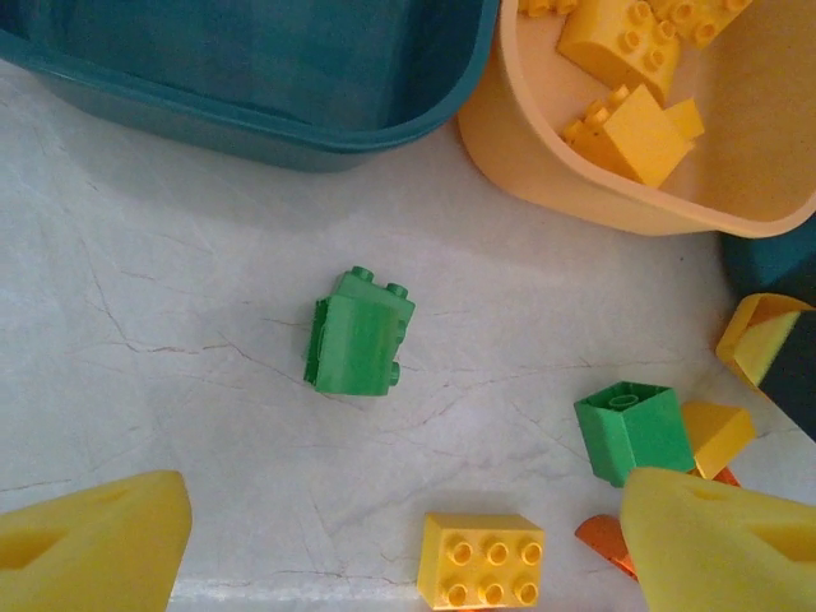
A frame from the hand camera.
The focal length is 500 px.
From the camera's view, to reach the green lego at (360,332), which way must the yellow lego at (483,559) travel horizontally? -> left
Is the green lego at (360,332) too wide relative to a 70 millimetres gripper opening? (yes/no) -> No.
In the image, going from the yellow lego at (483,559) to the green lego at (360,332), is the direction up or down? -> up
